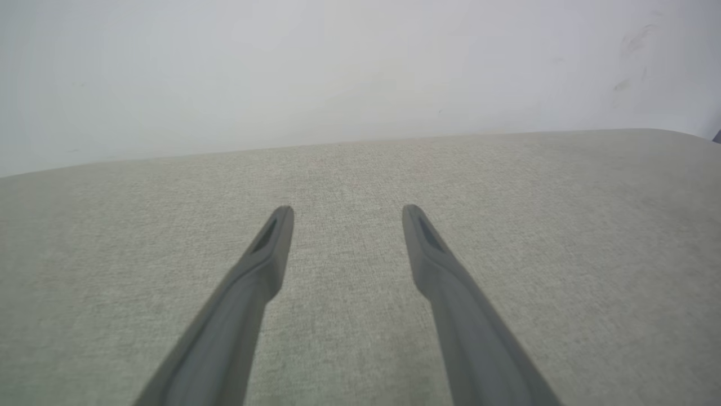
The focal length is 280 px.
So how far is the surface at (253, 26) from the surface at (658, 133)? 64.5cm.
Please compute the straight-line distance between the surface at (650, 91) and the surface at (618, 221). 67.6cm.
Report the depth value at the surface at (658, 133). 40.5cm.
quick check: the surface at (479, 58) or the surface at (650, 91) closer to cam? The surface at (479, 58).
